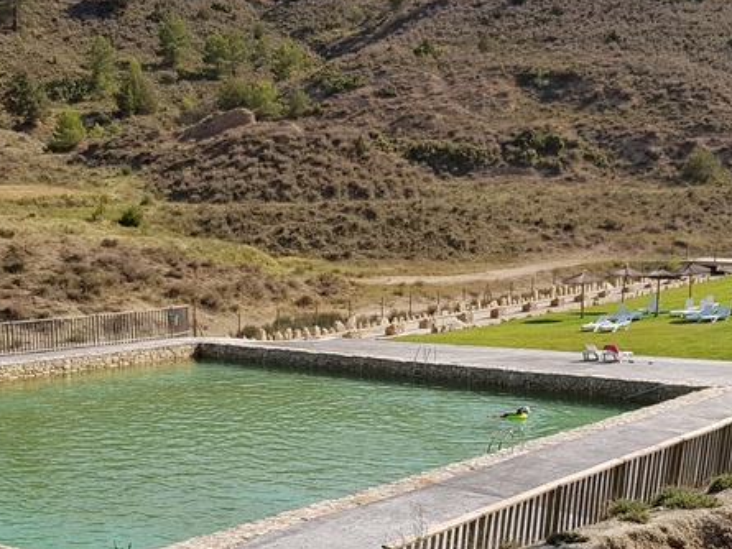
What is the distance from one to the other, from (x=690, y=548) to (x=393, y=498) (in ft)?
14.4

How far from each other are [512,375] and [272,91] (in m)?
53.6

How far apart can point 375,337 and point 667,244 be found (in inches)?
1052

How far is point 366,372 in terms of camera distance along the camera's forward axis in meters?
29.3

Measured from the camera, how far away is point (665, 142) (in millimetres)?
72985

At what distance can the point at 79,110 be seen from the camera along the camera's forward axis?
256 feet

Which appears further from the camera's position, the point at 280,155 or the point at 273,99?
the point at 273,99

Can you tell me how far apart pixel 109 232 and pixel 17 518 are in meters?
28.5

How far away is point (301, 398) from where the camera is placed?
88.4ft

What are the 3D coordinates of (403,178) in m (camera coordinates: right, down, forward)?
(2.04, -5.07, 64.59)

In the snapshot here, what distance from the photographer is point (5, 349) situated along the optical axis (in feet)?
102

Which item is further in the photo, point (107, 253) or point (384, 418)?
point (107, 253)

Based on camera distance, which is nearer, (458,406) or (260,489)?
(260,489)

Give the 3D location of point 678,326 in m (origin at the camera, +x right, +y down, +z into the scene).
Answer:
(8.55, 1.42, 32.55)

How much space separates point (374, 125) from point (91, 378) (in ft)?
159

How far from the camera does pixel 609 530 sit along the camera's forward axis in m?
14.8

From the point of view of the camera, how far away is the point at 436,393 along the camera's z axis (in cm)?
2699

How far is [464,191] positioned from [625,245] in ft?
35.1

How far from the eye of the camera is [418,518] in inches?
629

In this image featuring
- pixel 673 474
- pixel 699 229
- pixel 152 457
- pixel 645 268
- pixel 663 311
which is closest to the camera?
pixel 673 474

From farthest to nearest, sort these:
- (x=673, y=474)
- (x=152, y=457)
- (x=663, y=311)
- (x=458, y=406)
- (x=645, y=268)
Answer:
(x=645, y=268), (x=663, y=311), (x=458, y=406), (x=152, y=457), (x=673, y=474)

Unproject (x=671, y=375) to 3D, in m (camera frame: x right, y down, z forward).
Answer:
(6.56, 2.17, 25.43)

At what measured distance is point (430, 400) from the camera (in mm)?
26284
